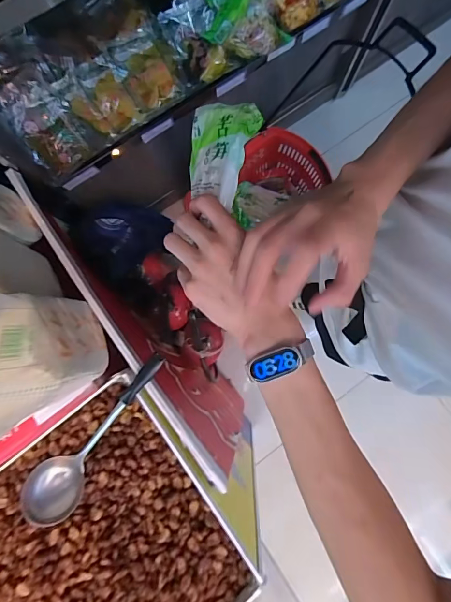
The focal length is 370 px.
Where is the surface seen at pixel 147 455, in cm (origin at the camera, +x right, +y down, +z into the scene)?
(-13.1, 25.0, 72.2)

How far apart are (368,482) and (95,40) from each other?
1070mm

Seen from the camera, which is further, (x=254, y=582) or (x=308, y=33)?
(x=308, y=33)

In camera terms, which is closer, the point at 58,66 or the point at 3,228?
the point at 3,228

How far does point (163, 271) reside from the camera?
3.923 ft

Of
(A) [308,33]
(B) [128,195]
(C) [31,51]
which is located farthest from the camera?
(B) [128,195]

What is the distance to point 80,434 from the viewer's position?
729mm

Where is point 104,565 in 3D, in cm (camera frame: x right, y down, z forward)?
(-18.8, 40.0, 70.6)

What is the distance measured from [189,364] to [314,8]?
3.461 ft

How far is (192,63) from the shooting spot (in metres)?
0.874

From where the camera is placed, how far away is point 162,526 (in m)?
0.719

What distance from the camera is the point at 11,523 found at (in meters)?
0.715

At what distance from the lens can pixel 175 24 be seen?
0.849 metres

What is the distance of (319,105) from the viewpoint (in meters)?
1.460

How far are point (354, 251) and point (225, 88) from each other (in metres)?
0.823

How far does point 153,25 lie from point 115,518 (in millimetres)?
1090

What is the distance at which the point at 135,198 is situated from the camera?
133.7 cm

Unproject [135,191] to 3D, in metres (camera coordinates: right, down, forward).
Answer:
(-0.319, -0.403, 1.289)

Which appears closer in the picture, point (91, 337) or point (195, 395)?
point (91, 337)

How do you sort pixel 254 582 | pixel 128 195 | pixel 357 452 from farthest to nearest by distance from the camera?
1. pixel 128 195
2. pixel 254 582
3. pixel 357 452

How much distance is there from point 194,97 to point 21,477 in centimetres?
88.3

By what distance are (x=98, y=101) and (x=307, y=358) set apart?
849 millimetres

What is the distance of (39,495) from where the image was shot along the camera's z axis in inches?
27.37
